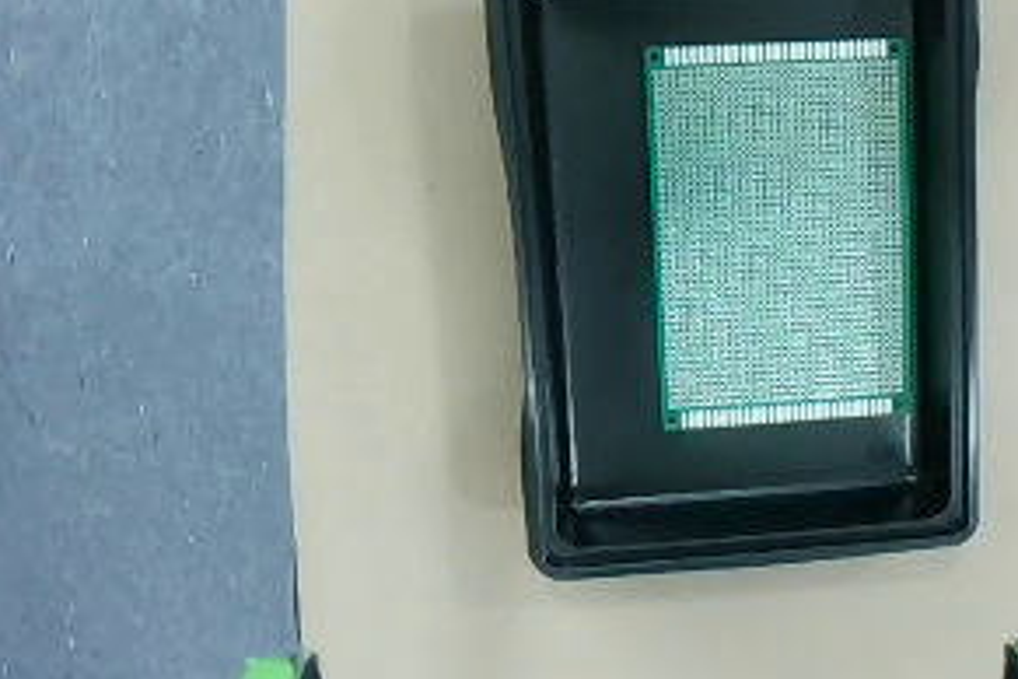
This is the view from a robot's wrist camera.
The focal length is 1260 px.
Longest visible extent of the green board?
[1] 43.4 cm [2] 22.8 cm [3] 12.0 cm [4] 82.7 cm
[3]
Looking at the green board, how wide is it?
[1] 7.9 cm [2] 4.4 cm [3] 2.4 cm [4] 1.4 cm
[1]
